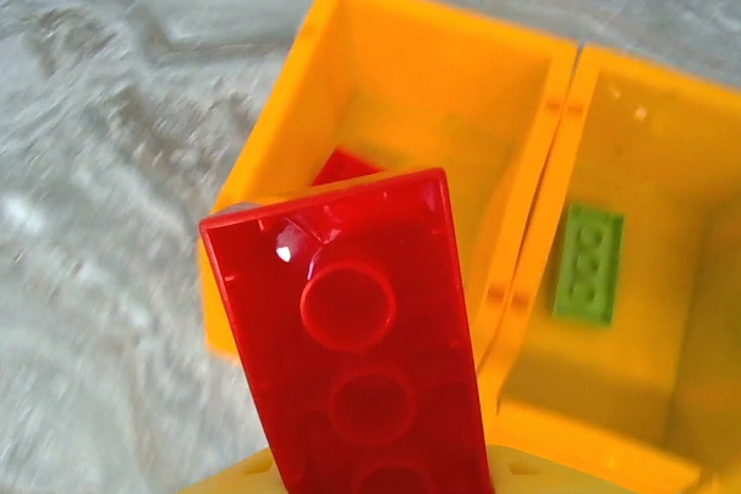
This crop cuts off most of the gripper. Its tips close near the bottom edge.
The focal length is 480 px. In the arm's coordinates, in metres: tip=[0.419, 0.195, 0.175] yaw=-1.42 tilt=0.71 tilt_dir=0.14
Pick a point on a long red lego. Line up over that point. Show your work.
Long red lego: pixel (368, 390)
Where the gripper would land: (398, 473)
Gap right in the image ~ -0.004 m
Gap up in the image ~ 0.014 m
Image right, in the arm's axes = (cos(yaw), sin(yaw)) = (cos(-1.42), sin(-1.42)) = (0.150, -0.989)
Image up, in the arm's axes = (-sin(yaw), cos(yaw)) = (0.989, 0.150)
Move = gap right * image right + gap up * image up = -0.004 * (0.150, -0.989) + 0.014 * (0.989, 0.150) = (0.013, 0.006) m
New position = tip + move = (0.419, 0.195) + (0.013, 0.006) = (0.432, 0.201) m
Distance to move = sqrt(0.013**2 + 0.006**2) = 0.014 m
Already lined up (within 0.02 m)? 0.014 < 0.02, so yes
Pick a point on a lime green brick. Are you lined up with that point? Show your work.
Lime green brick: pixel (587, 262)
Where the gripper would land: (398, 473)
Gap right in the image ~ 0.105 m
Gap up in the image ~ 0.092 m
Image right, in the arm's axes = (cos(yaw), sin(yaw)) = (cos(-1.42), sin(-1.42)) = (0.150, -0.989)
Image up, in the arm's axes = (-sin(yaw), cos(yaw)) = (0.989, 0.150)
Move = gap right * image right + gap up * image up = 0.105 * (0.150, -0.989) + 0.092 * (0.989, 0.150) = (0.107, -0.090) m
New position = tip + move = (0.419, 0.195) + (0.107, -0.090) = (0.526, 0.105) m
Distance to move = sqrt(0.107**2 + (-0.090)**2) = 0.140 m
Lined up (within 0.02 m)? 0.140 >= 0.02, so no
